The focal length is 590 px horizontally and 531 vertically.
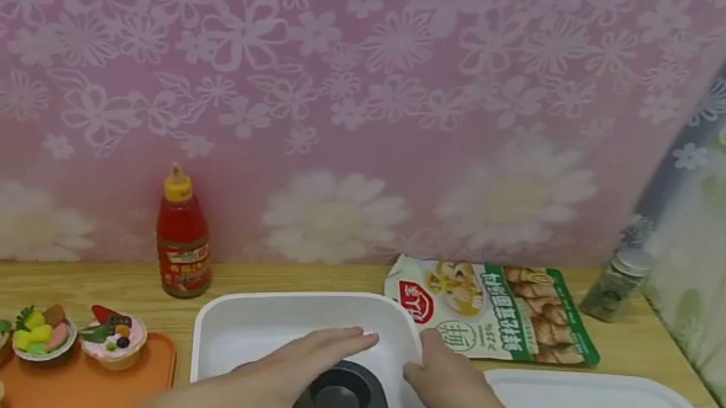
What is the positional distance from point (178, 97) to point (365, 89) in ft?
0.623

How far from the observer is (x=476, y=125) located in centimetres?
69.9

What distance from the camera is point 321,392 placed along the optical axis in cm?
63.7

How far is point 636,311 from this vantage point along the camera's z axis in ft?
2.812

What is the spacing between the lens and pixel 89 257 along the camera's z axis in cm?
76.8

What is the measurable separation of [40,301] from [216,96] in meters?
0.390

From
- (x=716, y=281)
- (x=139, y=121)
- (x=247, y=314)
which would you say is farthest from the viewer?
(x=716, y=281)

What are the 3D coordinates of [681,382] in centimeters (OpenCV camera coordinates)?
(36.6, 23.5, 75.9)

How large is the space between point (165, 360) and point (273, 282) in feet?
0.637

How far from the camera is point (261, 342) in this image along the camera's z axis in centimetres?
67.7

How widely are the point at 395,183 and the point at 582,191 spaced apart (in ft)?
0.792

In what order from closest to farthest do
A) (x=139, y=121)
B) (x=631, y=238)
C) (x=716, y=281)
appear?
(x=139, y=121) → (x=716, y=281) → (x=631, y=238)

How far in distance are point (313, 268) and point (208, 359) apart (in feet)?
0.755

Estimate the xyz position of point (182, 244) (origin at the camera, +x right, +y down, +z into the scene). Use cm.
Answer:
(-21.7, 5.3, 69.5)

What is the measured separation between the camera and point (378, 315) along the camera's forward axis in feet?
2.333

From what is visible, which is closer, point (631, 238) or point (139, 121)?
point (139, 121)

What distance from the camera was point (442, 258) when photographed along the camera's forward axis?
862 millimetres

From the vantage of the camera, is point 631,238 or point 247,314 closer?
point 247,314

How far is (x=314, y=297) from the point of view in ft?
2.315

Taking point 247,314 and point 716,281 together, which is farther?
point 716,281

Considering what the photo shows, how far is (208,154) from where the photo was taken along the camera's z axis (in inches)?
25.75

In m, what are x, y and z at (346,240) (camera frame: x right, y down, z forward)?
(-0.021, 0.055, 0.810)

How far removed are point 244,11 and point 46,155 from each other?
285mm
